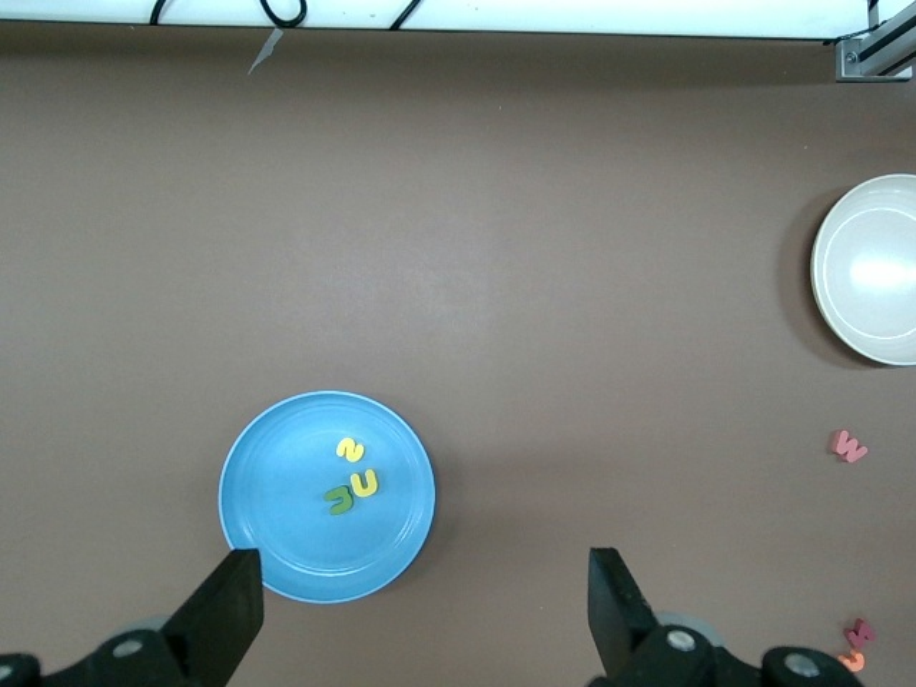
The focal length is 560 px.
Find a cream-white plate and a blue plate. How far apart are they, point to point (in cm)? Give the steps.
Cream-white plate: at (873, 274), depth ≈ 57.9 cm
Blue plate: at (274, 505), depth ≈ 52.8 cm
Offset across the image ≈ 65.5 cm
Depth offset = 57.9 - 52.8 = 5.1 cm
Distance = sqrt(offset across the image^2 + depth offset^2) = sqrt(65.5^2 + 5.1^2) = 65.7 cm
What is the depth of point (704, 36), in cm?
57.8
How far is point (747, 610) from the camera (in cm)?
57.0
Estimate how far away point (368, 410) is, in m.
0.529
